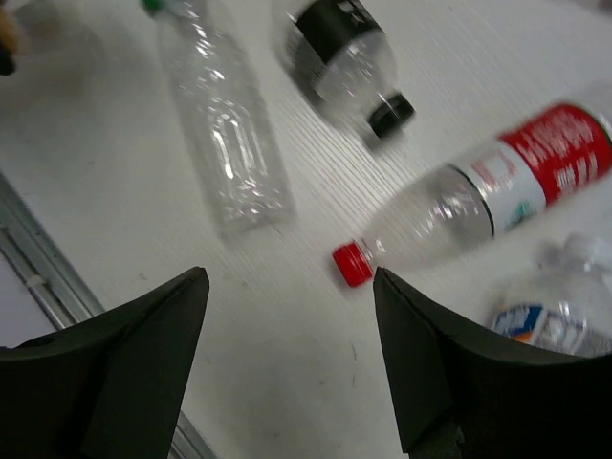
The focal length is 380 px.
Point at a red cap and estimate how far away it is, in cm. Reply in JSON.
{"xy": [351, 262], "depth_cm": 25.9}
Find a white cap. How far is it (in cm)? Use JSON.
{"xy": [585, 248], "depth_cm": 25.0}
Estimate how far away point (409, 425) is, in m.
0.101
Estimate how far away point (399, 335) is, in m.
0.112
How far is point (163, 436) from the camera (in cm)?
10.6
